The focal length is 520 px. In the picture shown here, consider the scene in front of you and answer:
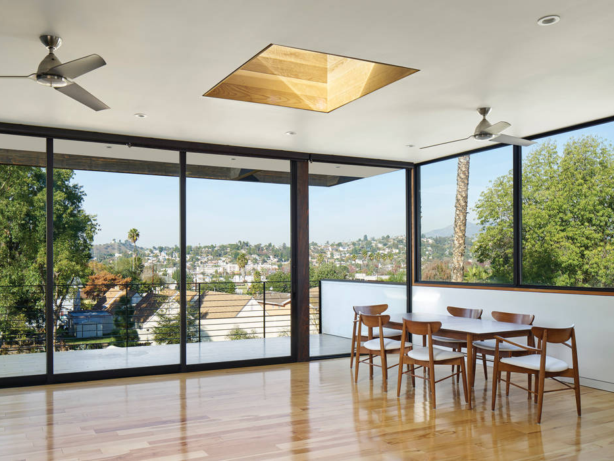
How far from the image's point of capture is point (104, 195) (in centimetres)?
610

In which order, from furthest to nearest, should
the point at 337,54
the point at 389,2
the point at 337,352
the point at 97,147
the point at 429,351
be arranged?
the point at 337,352 → the point at 97,147 → the point at 429,351 → the point at 337,54 → the point at 389,2

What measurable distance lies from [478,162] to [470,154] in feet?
0.61

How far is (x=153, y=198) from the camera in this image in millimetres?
6378

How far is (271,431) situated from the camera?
4089 mm

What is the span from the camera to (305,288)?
712 cm

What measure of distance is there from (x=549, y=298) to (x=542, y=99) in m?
2.34

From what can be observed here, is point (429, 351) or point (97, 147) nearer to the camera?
point (429, 351)

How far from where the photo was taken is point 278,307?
6984mm

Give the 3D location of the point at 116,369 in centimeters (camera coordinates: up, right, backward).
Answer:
(-161, -220, -600)

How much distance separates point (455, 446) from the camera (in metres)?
3.75

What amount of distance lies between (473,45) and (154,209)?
14.0 feet

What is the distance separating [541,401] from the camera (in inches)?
168

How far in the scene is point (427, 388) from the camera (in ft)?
17.9

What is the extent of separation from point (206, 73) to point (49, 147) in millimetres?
2742

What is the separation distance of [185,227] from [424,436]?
387 centimetres

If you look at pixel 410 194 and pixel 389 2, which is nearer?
pixel 389 2

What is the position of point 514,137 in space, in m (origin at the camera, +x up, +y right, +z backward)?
(0.93, 2.10, -5.21)

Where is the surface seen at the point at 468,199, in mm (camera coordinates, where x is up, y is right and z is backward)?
(426, 2200, -7046)

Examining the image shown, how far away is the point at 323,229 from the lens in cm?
735

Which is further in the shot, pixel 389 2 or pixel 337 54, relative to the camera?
pixel 337 54

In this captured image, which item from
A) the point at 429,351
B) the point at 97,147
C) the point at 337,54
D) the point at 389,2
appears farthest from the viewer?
the point at 97,147

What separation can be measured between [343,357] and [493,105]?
4.05m
